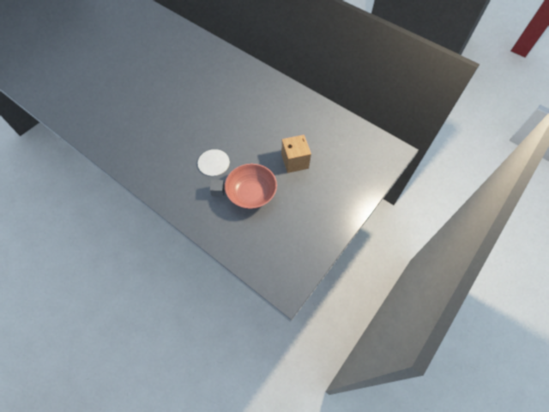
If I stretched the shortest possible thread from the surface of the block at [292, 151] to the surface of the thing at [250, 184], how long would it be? About 0.055 meters.
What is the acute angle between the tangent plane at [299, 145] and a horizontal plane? About 1°.
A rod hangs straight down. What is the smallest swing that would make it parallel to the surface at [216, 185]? About 88°.
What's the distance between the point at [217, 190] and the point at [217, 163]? About 0.123 meters.
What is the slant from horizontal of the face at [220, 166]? About 0°.
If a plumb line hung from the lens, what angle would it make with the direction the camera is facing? About 28°.
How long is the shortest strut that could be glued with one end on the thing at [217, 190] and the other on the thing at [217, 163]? About 0.037 meters.
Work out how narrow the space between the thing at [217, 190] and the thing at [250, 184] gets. About 0.010 meters.
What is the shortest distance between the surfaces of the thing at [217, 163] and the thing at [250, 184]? About 0.052 meters.
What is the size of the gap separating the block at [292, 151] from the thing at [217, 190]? About 0.202 meters.
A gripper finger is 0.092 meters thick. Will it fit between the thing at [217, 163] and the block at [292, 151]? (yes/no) Yes.
